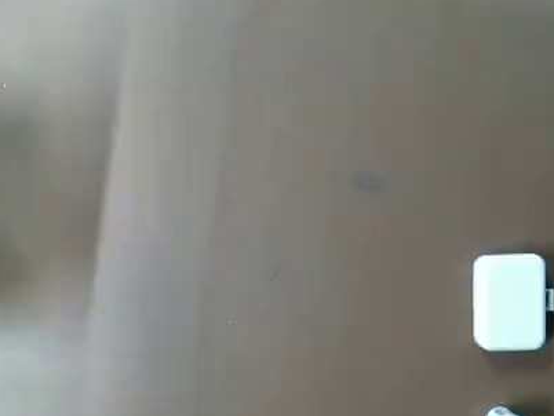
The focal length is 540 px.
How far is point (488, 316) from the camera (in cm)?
59.9
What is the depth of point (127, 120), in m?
0.624
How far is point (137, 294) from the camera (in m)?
0.636
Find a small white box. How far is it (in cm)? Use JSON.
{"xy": [511, 291], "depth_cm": 59.4}
